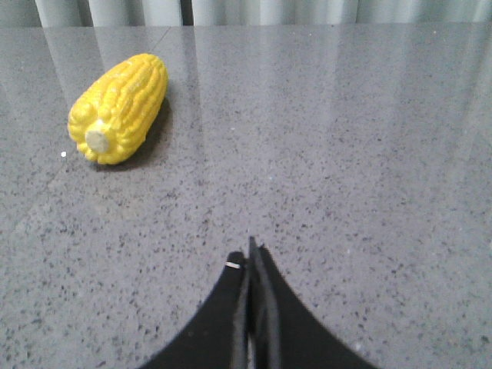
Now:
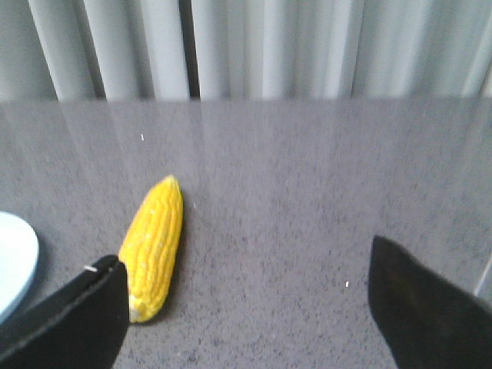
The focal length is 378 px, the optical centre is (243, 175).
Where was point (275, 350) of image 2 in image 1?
[272, 188]
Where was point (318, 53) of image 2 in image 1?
out of view
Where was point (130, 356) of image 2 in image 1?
[95, 194]
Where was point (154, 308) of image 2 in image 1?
[125, 139]
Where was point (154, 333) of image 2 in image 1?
[126, 176]
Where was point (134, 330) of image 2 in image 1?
[102, 175]
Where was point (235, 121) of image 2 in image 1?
[231, 38]
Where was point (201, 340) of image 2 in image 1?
[183, 181]
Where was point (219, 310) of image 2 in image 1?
[206, 160]
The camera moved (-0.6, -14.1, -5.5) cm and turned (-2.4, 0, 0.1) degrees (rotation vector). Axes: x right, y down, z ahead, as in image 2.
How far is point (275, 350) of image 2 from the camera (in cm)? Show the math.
Match in image 1: (272, 188)
Lens distortion: small
Corrected for the turn = (272, 188) rotated by (2.4, 0, -0.1) degrees = (272, 172)
Disparity in y = 172 - 350 = -178 px
Pixels from centre = 172 - 175 = -3 px
Depth = (focal length * move down - pixels from centre * move ahead) / disparity = (378 * (-14.1) - (-3) * (-5.5)) / (-178) = (-5329.8 - 16.5) / (-178) = -5346.3 / (-178) = 30.0 cm
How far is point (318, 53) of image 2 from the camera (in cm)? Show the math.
Match in image 1: out of view, so can't triangulate
Estimated depth: about 65.7 cm
